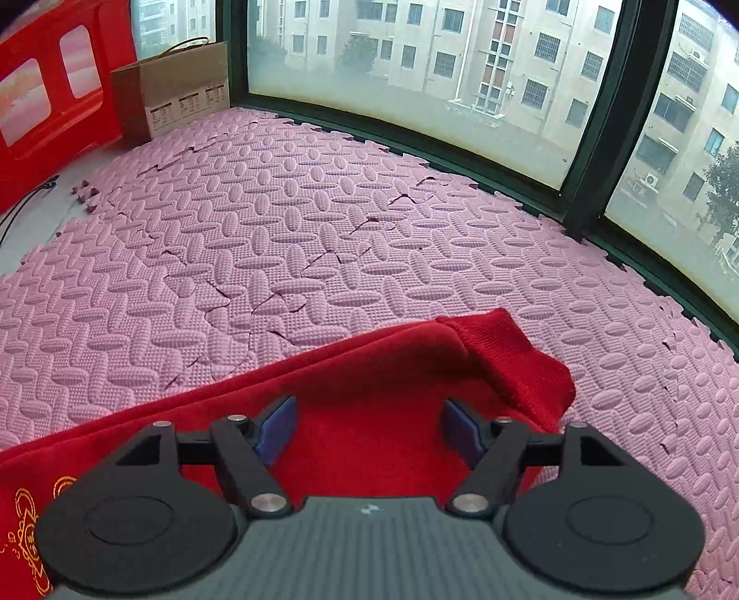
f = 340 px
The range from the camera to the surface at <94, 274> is twenty-two centimetres.
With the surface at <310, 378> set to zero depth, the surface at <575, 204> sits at seventeen centimetres.
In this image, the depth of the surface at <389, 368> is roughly fourteen centimetres.
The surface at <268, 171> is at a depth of thirty-two centimetres.
